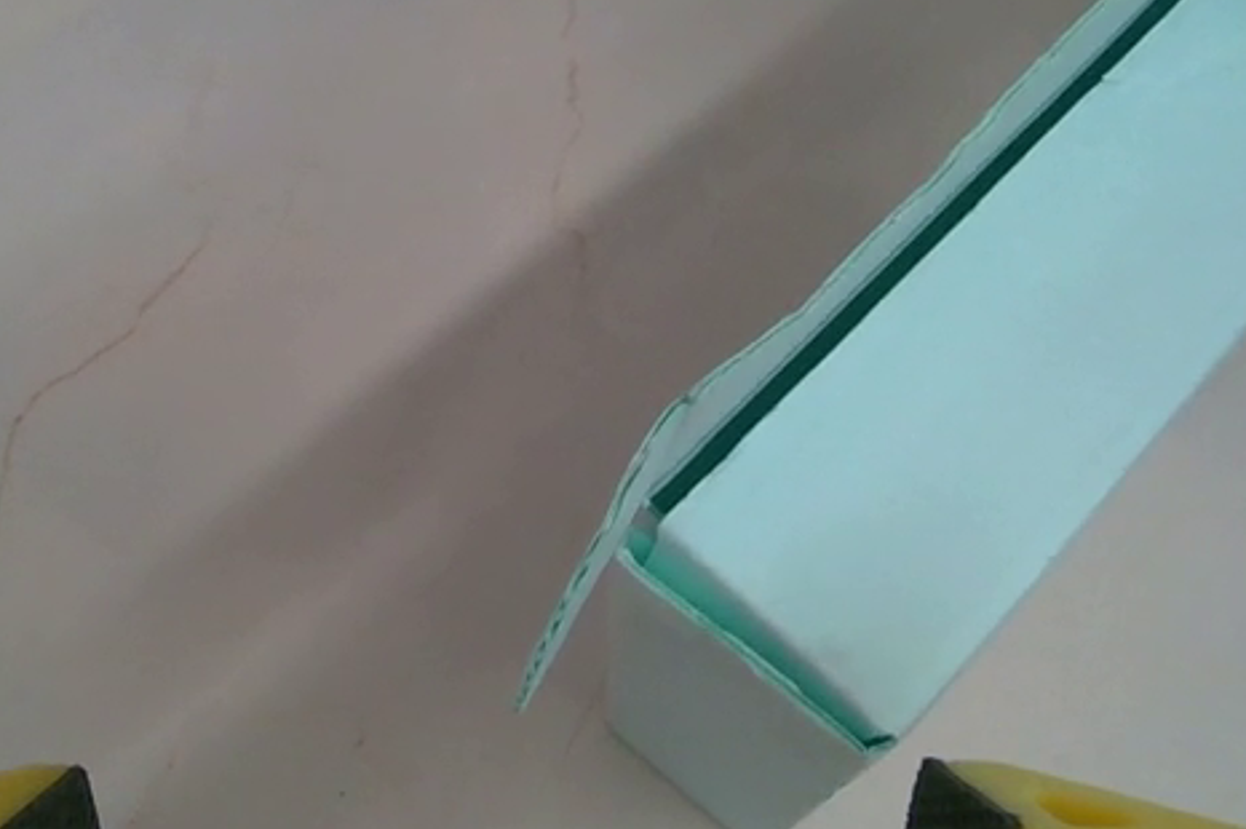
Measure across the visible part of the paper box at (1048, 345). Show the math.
Real size ≈ 4.5 cm
Endpoints: (893, 213), (1153, 435)
Size in pixels = √((1153 - 893)² + (435 - 213)²) = 342 px
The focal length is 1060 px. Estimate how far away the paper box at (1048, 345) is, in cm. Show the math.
Distance from the camera = focal length × real size / size in pixels = 1060 × 4.5 / 342 = 13.9 cm
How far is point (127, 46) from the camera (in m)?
0.34
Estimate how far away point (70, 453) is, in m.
0.27
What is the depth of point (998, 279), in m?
0.15
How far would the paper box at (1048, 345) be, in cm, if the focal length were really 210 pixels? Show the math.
Distance from the camera = focal length × real size / size in pixels = 210 × 4.5 / 342 = 2.8 cm
